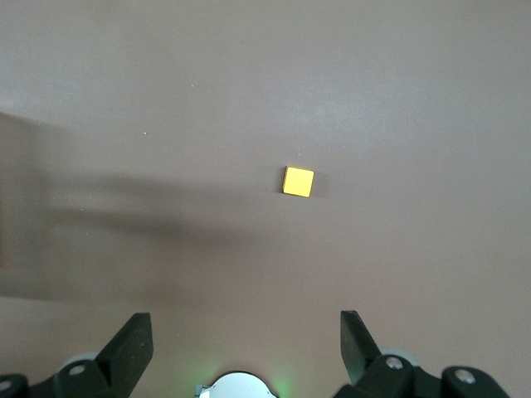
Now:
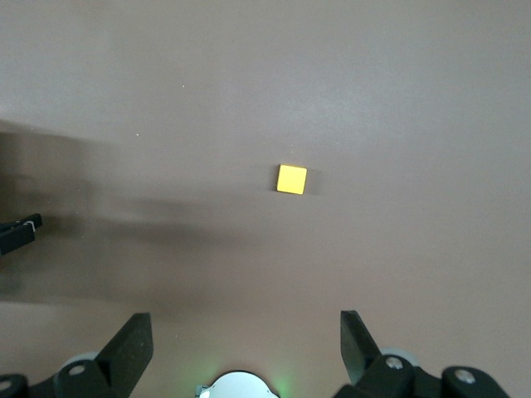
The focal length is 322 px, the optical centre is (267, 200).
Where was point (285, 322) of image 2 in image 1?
[287, 323]
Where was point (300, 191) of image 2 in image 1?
[307, 194]
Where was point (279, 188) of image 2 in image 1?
[285, 190]
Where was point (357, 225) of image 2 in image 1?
[361, 228]
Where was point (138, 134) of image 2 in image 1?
[145, 132]
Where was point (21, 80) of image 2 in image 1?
[29, 75]
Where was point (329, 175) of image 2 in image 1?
[336, 178]
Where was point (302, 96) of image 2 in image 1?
[311, 99]
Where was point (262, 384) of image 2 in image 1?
[262, 385]
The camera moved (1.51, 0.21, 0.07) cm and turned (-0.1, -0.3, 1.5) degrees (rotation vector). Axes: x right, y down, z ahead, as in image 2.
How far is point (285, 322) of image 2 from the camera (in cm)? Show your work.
In image 1: (287, 323)
Lens distortion: small
Corrected for the turn = (287, 323) rotated by (0.1, 0.3, -1.5) degrees = (292, 322)
Parallax in x = 292 - 285 = 7 px, too small to triangulate
Depth by eye ≈ 71.9 cm
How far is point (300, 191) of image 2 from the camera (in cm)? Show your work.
In image 1: (307, 194)
Lens distortion: small
Corrected for the turn = (307, 194) rotated by (0.1, 0.3, -1.5) degrees = (309, 192)
Parallax in x = 309 - 300 = 9 px, too small to triangulate
Depth by eye ≈ 61.9 cm
